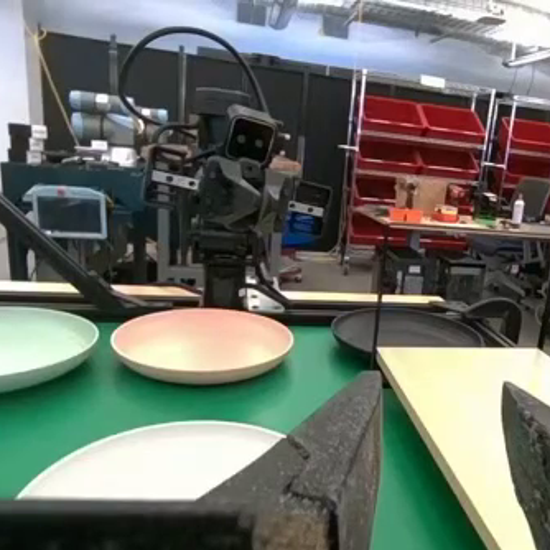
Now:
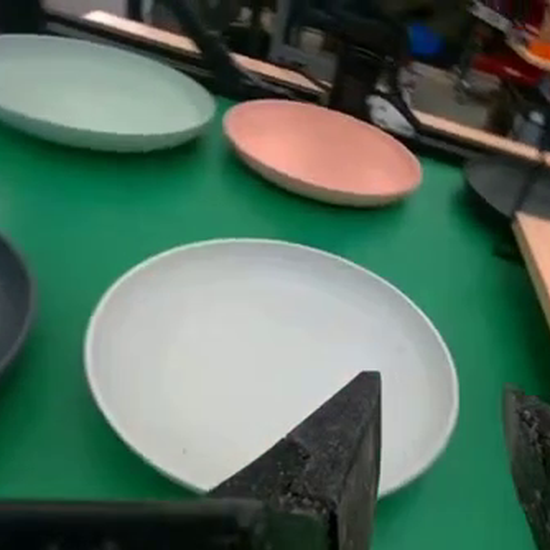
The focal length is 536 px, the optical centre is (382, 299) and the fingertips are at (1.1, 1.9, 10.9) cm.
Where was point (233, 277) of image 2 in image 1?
[135, 462]
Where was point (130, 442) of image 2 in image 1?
out of view
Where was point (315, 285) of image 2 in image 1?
[212, 450]
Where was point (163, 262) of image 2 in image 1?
[68, 463]
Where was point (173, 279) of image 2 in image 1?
[79, 476]
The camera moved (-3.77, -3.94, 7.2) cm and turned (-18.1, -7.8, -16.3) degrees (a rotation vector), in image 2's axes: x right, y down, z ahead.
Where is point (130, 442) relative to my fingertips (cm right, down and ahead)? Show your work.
In image 1: out of view, so can't triangulate
Depth ≈ 20.9 cm
Right of the camera = (x − centre x) × depth ÷ focal length = (130 − 382) × 20.9 ÷ 536 = -9.8 cm
Down from the camera = (y − centre y) × depth ÷ focal length = (442 − 299) × 20.9 ÷ 536 = 5.6 cm
Offset = (right, down, depth) − fingertips = (-9.8, 5.6, 20.9) − (1.1, 1.9, 10.9) = (-10.9, 3.7, 10.0) cm
Between the fingers? no
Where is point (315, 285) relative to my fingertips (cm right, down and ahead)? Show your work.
In image 1: (212, 450)
Lens distortion: small
Without the rotation = (212, 450) rotated by (18.1, 7.8, 16.3) degrees = (282, 236)
Disparity in y = 236 − 285 = -49 px
Pixels from centre = 236 − 299 = -63 px
Depth = (focal length × move down − pixels from centre × move ahead) ÷ disparity = (536 × (-3.94) − (-63) × 7.2) ÷ (-49) = (-2111.84 − (-453.6)) ÷ (-49) = -1658.24 ÷ (-49) = 33.8 cm
Right of the camera = (x − centre x) × depth ÷ focal length = (315 − 382) × 33.8 ÷ 536 = -4.2 cm
Down from the camera = (y − centre y) × depth ÷ focal length = (285 − 299) × 33.8 ÷ 536 = -0.9 cm
Offset = (right, down, depth) − fingertips = (-4.2, -0.9, 33.8) − (1.1, 1.9, 10.9) = (-5.3, -2.8, 22.9) cm
Between the fingers? no
